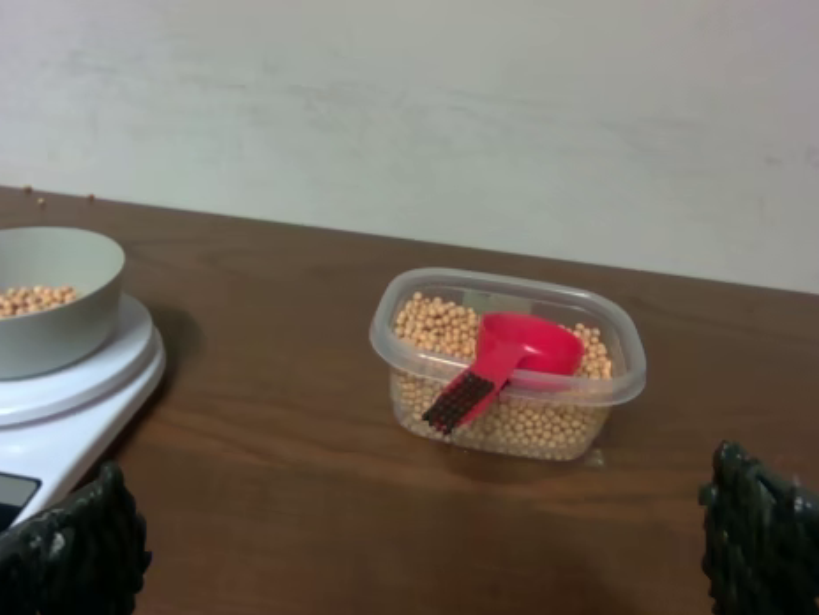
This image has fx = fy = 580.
How far should the hand move laterally to line up with the red scoop located at (x=510, y=347) in metres? Number only. Use signs: + is left. -> -0.055
0.4m forward along the gripper axis — would that still leave it short of the bowl located at (x=13, y=347)? Answer yes or no. -> no
How much left-right adjustment before the fingers are lined up with the bowl located at (x=13, y=347) in metres? Number only. Positive means left. -> 0.206
